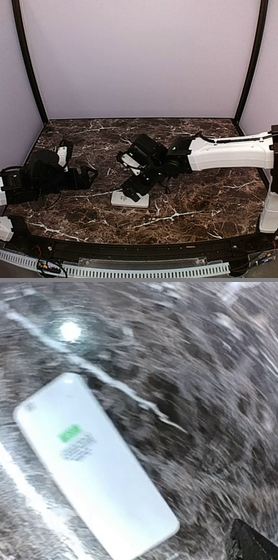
Depth estimate for the remote control at <97, 465>, please. [cm]
Around 17.8 centimetres
Give the depth of the dark marble table at <243, 331> relative to the camera. [cm]
Around 21.0 centimetres
Give me the depth of point <19, 337>. [cm]
Around 19.5 centimetres
Give me the range from the camera to point <77, 369>. [cm]
Around 19.8 centimetres
For point <64, 422> and point <158, 332>, whose distance to the camera is larger?
Point <158, 332>
